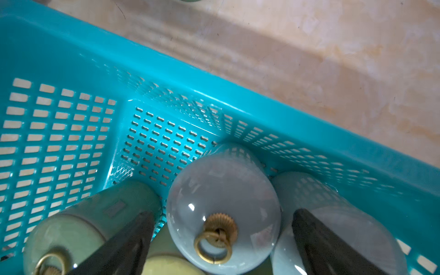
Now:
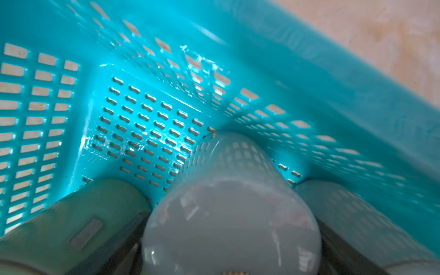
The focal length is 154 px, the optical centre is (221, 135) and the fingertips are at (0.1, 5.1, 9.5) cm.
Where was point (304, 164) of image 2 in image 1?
[282, 161]
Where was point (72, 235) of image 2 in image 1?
[106, 208]
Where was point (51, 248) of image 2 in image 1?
[95, 212]
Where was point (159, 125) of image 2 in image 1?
[166, 138]
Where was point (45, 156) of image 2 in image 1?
[91, 162]
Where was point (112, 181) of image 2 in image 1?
[133, 182]
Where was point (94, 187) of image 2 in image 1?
[120, 184]
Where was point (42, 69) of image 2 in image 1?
[96, 105]
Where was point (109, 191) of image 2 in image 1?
[131, 187]
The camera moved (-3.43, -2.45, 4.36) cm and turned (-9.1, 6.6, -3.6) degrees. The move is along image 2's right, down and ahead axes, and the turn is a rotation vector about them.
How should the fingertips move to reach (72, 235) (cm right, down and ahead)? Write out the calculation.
In image 1: (106, 208)
Lens distortion: small
Corrected for the turn = (106, 208) rotated by (9.1, -6.6, 3.6) degrees = (80, 177)
Parallax in y = 177 - 235 = -58 px
Pixels from centre = 177 - 135 = 42 px
Depth = (focal length * move down - pixels from centre * move ahead) / parallax = (154 * (-2.45) - 42 * 4.36) / (-58) = (-377.3 - 183.12) / (-58) = -560.42 / (-58) = 9.7 cm
Right of the camera ~ -9.4 cm
Down from the camera ~ 5.9 cm
From the fingertips = (right, down, depth) - fingertips = (-9.4, 5.9, 9.7) - (0.1, 5.1, 9.5) = (-9.5, 0.8, 0.2) cm
Is that point where the fingertips would close? no
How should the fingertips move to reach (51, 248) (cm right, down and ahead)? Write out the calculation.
In image 1: (95, 212)
Lens distortion: small
Corrected for the turn = (95, 212) rotated by (9.1, -6.6, 3.6) degrees = (68, 181)
Parallax in y = 181 - 248 = -67 px
Pixels from centre = 181 - 135 = 46 px
Depth = (focal length * move down - pixels from centre * move ahead) / parallax = (154 * (-2.45) - 46 * 4.36) / (-67) = (-377.3 - 200.56) / (-67) = -577.86 / (-67) = 8.6 cm
Right of the camera ~ -9.5 cm
Down from the camera ~ 5.9 cm
From the fingertips = (right, down, depth) - fingertips = (-9.5, 5.9, 8.6) - (0.1, 5.1, 9.5) = (-9.6, 0.8, -0.9) cm
Is that point where the fingertips would close? no
